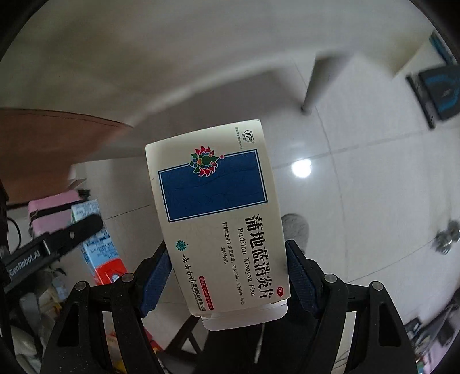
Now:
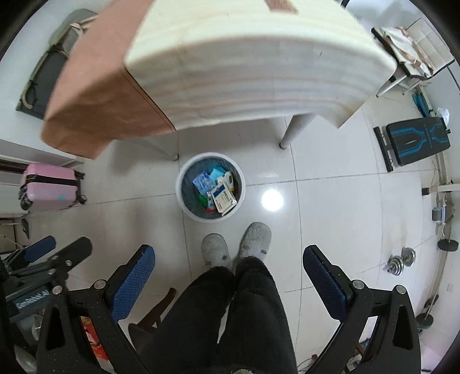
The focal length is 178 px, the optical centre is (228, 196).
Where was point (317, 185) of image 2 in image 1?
[357, 156]
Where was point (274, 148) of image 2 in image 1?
[295, 114]
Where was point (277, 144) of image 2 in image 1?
[298, 108]
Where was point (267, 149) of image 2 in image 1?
[287, 116]
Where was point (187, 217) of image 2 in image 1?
hidden
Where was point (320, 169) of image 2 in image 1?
[358, 135]
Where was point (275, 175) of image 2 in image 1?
[303, 149]
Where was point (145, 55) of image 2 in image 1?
out of view
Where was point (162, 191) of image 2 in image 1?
hidden
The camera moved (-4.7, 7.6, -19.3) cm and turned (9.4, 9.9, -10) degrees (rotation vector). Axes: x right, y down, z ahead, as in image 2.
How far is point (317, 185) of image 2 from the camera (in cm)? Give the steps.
In image 1: (357, 156)
Lens distortion: too large to triangulate
Depth by eye ≈ 81.7 cm
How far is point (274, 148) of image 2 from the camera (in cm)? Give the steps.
In image 1: (295, 114)
Lens distortion: too large to triangulate
Depth by eye ≈ 84.0 cm
